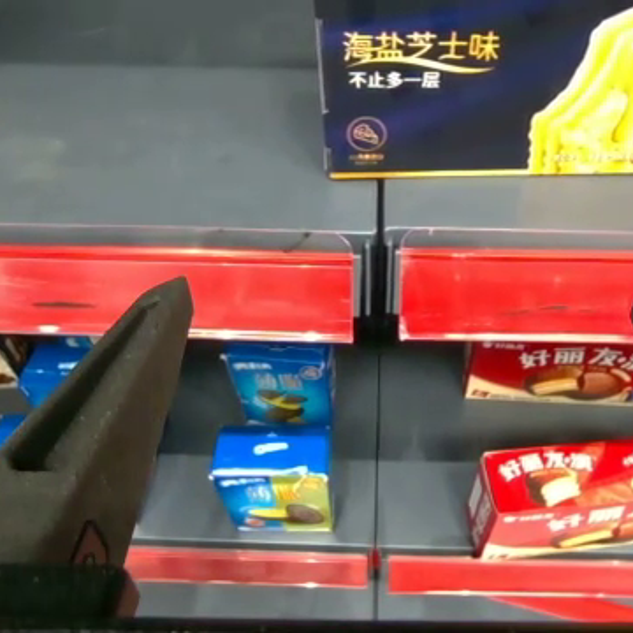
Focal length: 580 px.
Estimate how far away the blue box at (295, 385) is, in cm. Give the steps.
True span ≈ 10.4 cm
Opposite edges: (234, 385), (333, 385)
Span in pixels = 333 - 234 = 99 px
Distance from the camera = focal length · true span / span in pixels = 580 · 10.4 / 99 = 60.9 cm
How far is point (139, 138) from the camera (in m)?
0.282
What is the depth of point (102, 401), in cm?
8.6
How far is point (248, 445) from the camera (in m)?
0.507
